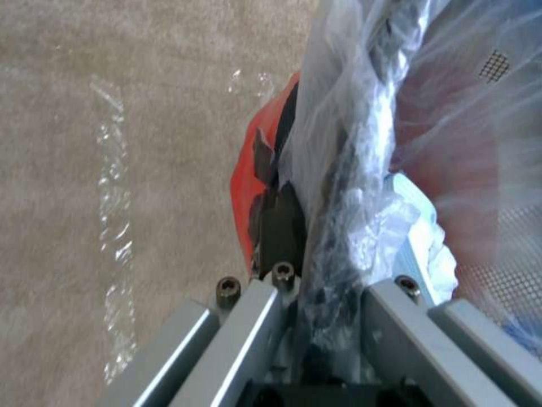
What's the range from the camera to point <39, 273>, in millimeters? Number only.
392

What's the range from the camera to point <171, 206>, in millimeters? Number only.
485

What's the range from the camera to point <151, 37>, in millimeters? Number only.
505

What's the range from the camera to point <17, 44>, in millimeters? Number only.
413

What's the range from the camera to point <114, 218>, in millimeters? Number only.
443

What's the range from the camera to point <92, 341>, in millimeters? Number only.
409

